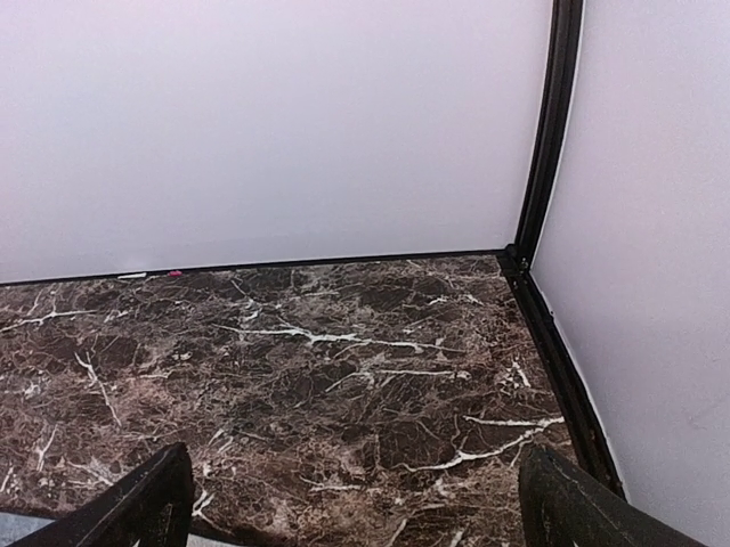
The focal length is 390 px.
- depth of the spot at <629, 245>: 0.359 meters
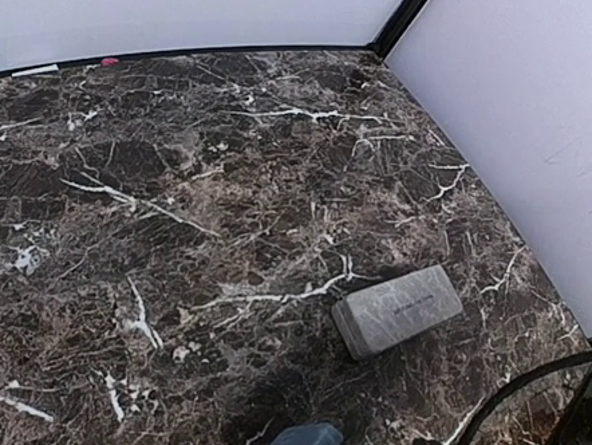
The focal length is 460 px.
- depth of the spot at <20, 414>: 0.284 meters
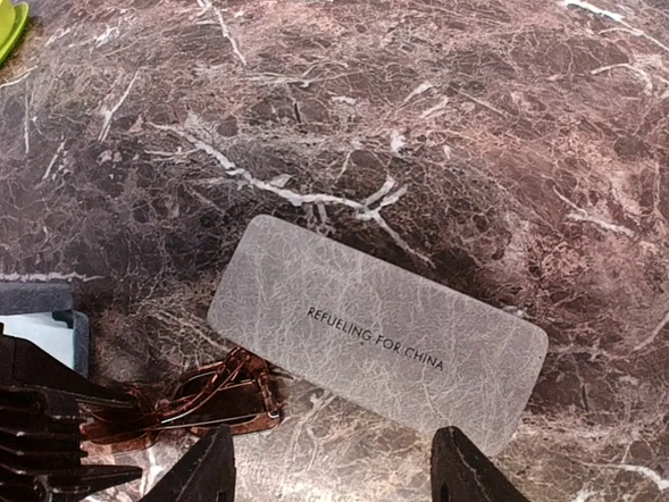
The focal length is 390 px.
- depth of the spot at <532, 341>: 0.159 meters
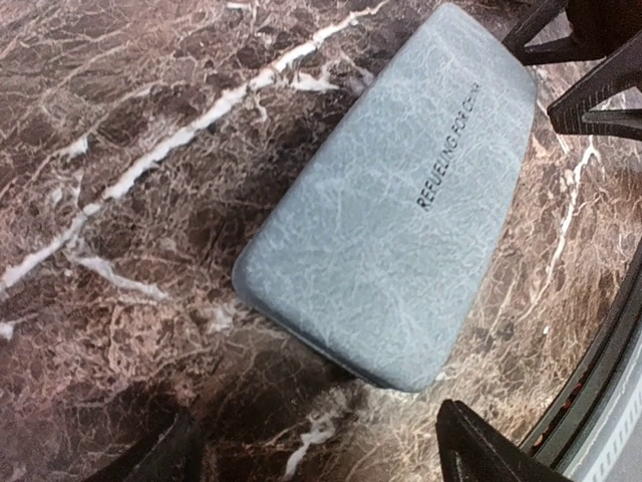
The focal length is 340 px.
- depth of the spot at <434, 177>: 0.101 meters
